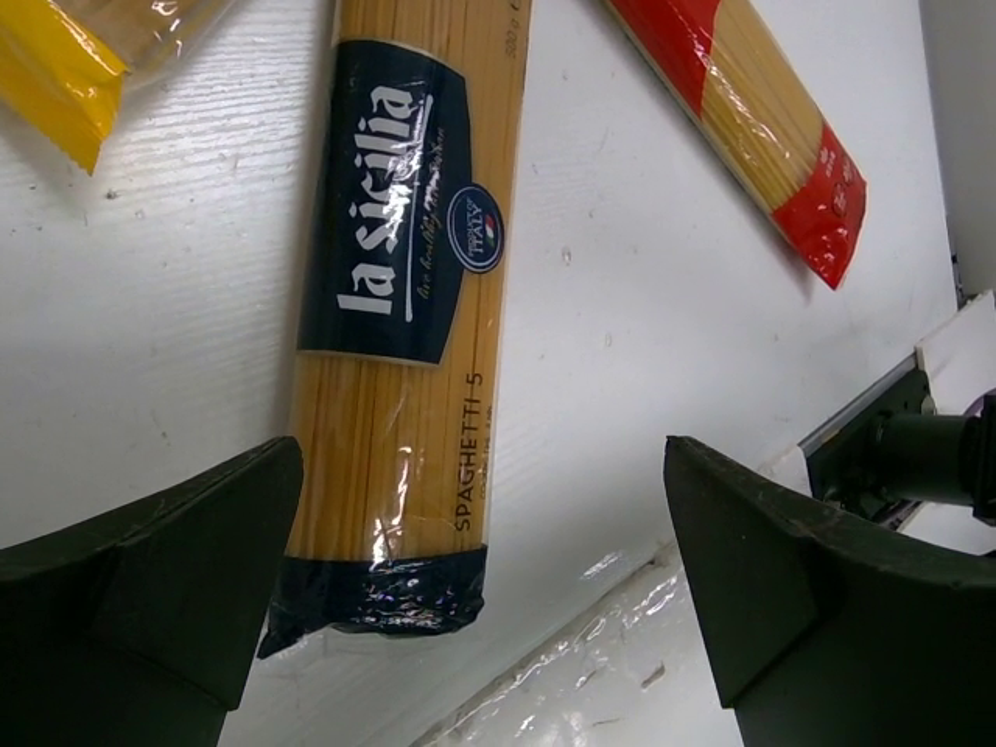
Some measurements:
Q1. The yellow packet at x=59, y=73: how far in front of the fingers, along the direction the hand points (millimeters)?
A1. Estimated 65 mm.

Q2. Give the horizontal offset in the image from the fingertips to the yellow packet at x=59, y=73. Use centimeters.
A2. Roughly 9.8 cm to the left.

